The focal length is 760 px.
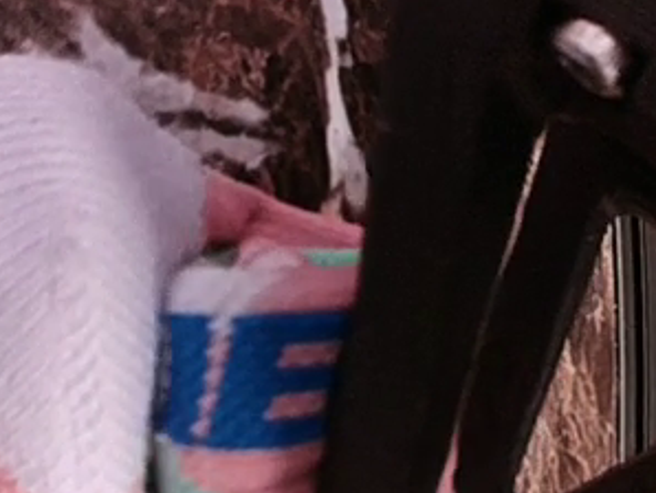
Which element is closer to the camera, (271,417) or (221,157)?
(271,417)

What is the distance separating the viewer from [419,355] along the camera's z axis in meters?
0.06

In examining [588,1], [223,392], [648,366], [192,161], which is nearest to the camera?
[588,1]

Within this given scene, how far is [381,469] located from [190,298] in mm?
24

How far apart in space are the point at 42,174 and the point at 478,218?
3.8 centimetres

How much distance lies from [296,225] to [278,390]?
2.9 centimetres

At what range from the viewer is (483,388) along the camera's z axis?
0.10 m

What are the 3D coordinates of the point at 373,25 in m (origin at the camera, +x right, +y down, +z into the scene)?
(0.007, -0.036, 0.120)

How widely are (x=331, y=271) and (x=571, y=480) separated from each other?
0.11m

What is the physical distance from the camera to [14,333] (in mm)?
59

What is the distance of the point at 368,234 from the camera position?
61 mm

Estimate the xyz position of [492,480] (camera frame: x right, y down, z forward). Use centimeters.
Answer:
(2.3, 3.3, 10.3)

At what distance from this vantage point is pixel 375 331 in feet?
0.20

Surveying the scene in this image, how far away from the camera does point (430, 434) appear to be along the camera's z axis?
0.07 m

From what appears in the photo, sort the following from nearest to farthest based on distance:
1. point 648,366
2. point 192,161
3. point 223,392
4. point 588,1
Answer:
1. point 588,1
2. point 223,392
3. point 192,161
4. point 648,366

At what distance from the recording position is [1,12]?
7.5cm

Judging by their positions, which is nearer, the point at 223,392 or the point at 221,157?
the point at 223,392

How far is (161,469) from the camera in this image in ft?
0.22

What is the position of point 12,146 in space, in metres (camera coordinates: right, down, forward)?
(-0.028, -0.009, 0.063)

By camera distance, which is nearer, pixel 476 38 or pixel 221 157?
pixel 476 38

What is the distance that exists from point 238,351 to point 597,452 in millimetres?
125

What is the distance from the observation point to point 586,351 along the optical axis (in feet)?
0.53

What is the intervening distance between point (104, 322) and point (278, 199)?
0.140ft
